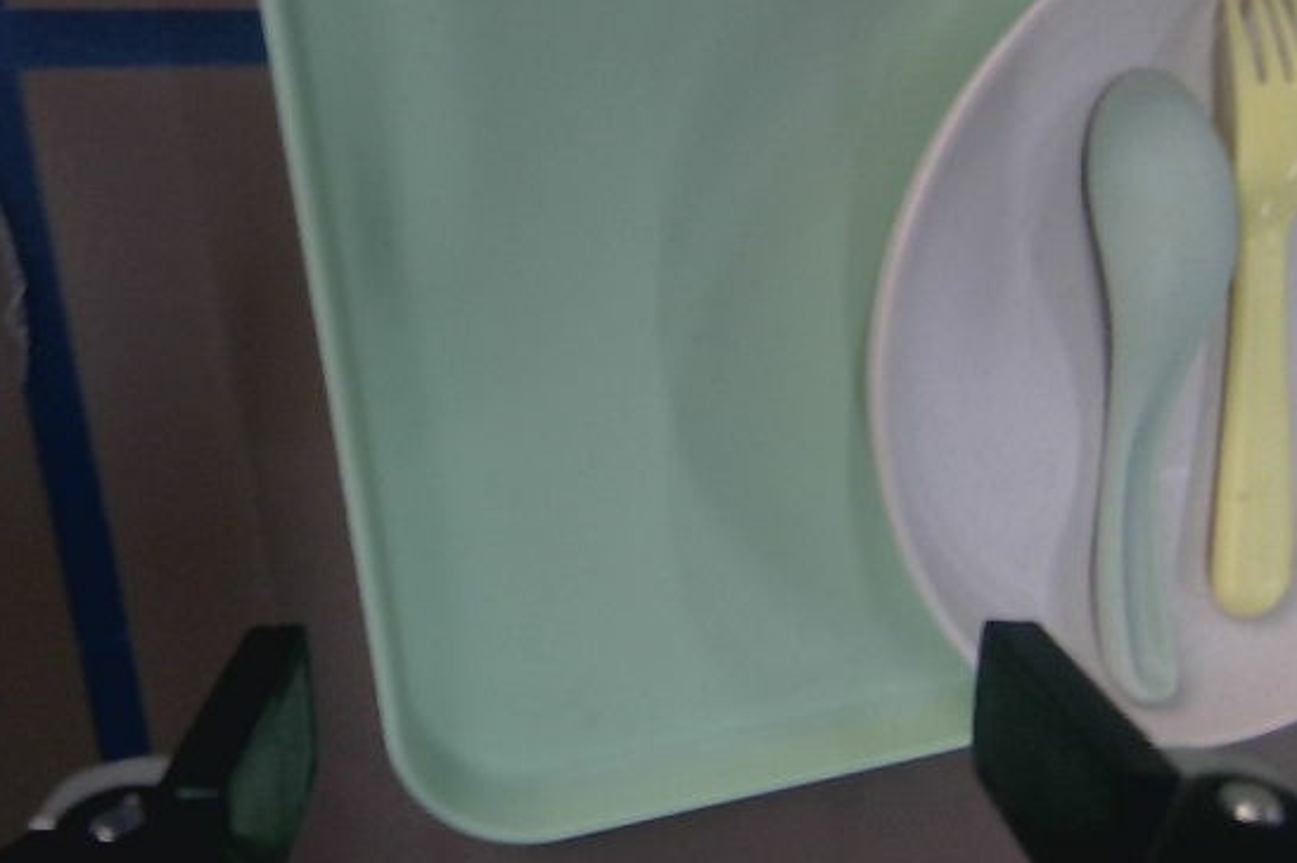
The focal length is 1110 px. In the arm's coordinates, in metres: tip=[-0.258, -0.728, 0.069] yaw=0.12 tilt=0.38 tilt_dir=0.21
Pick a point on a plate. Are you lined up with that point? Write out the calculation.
Plate: pixel (985, 347)
Going straight down, the gripper lands at: (495, 525)
Error right in the image ≈ 0.111 m
Error up in the image ≈ 0.031 m
Image right, in the arm's axes = (cos(yaw), sin(yaw)) = (cos(0.12), sin(0.12)) = (0.993, 0.120)
Image up, in the arm's axes = (-sin(yaw), cos(yaw)) = (-0.120, 0.993)
Move = error right * image right + error up * image up = 0.111 * (0.993, 0.120) + 0.031 * (-0.120, 0.993) = (0.107, 0.044) m
Target = tip + move = (-0.258, -0.728) + (0.107, 0.044) = (-0.151, -0.684) m
Distance to move = sqrt(0.107^2 + 0.044^2) = 0.116 m
Lined up (within 0.02 m)? 0.116 >= 0.02, so no
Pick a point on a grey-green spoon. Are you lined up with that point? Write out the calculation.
Grey-green spoon: pixel (1160, 190)
Going straight down, the gripper lands at: (495, 525)
Error right in the image ≈ 0.141 m
Error up in the image ≈ 0.065 m
Image right, in the arm's axes = (cos(yaw), sin(yaw)) = (cos(0.12), sin(0.12)) = (0.993, 0.120)
Image up, in the arm's axes = (-sin(yaw), cos(yaw)) = (-0.120, 0.993)
Move = error right * image right + error up * image up = 0.141 * (0.993, 0.120) + 0.065 * (-0.120, 0.993) = (0.132, 0.081) m
Target = tip + move = (-0.258, -0.728) + (0.132, 0.081) = (-0.126, -0.647) m
Distance to move = sqrt(0.132^2 + 0.081^2) = 0.155 m
Lined up (within 0.02 m)? 0.155 >= 0.02, so no
